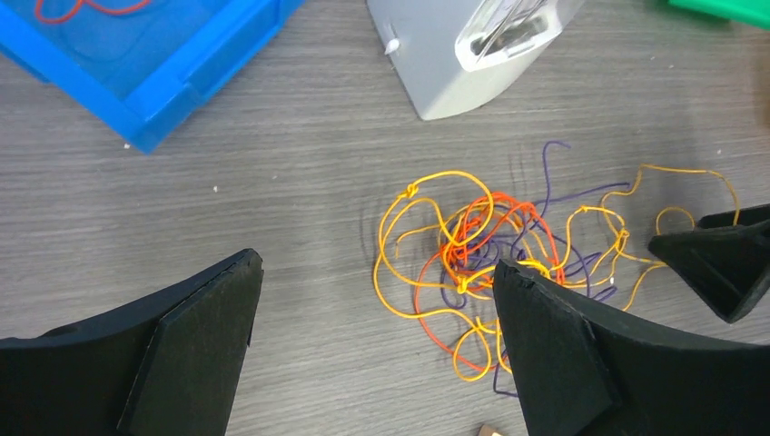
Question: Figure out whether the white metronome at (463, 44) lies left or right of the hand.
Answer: Right

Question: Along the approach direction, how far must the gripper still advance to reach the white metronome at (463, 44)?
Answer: 13.5 cm

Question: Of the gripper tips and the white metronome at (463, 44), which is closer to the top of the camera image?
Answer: The white metronome at (463, 44)

